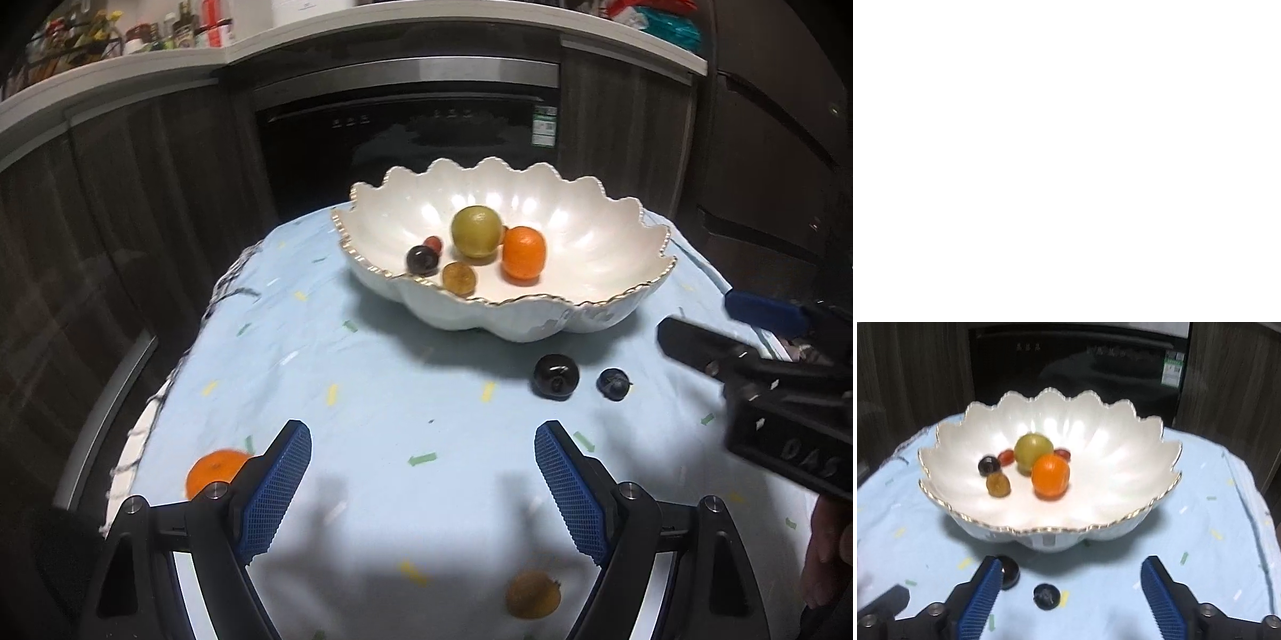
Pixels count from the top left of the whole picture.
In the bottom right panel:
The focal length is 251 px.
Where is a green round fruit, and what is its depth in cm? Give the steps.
Position in the image: (1033, 451)
Opposite edges: (1016, 464), (1045, 436)
Size in pixels = √((1045 - 1016)² + (464 - 436)²) = 40 px
Actual size ≈ 4.5 cm
Depth = focal length × actual size / size in pixels = 251 × 4.5 / 40 = 28.2 cm
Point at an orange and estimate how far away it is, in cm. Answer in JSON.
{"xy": [1050, 476], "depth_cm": 24.5}
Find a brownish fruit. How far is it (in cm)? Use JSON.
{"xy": [997, 484], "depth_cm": 25.5}
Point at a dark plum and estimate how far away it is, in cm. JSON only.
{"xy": [989, 465], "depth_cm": 28.2}
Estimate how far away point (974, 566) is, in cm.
20.2
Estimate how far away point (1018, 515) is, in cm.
24.4
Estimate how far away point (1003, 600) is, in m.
0.179
